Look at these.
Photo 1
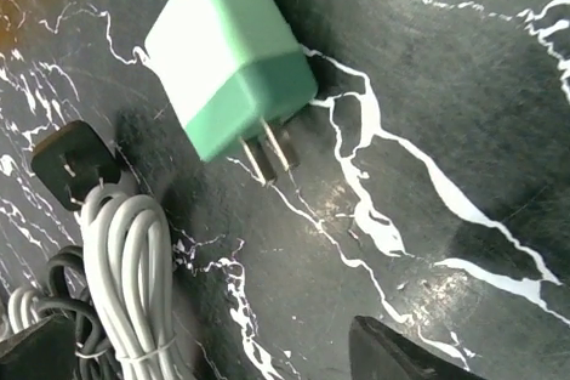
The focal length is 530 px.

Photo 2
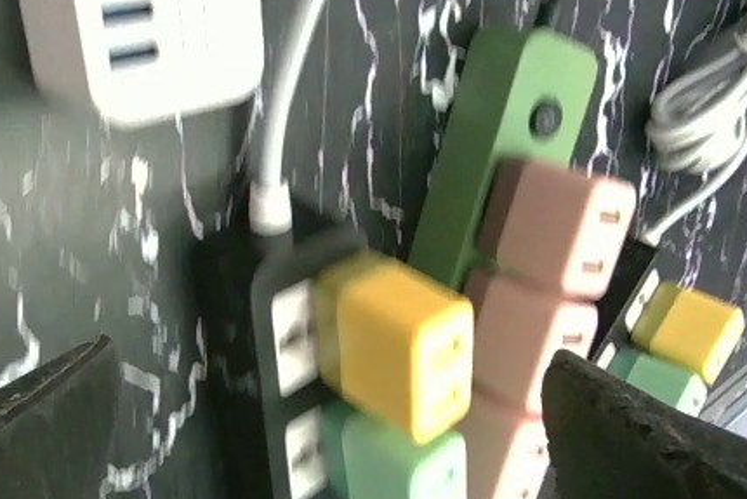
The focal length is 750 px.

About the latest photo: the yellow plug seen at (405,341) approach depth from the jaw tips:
0.033 m
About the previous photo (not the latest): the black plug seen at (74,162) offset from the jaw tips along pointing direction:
0.114 m
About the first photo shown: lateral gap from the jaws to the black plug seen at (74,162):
left: 0.067 m
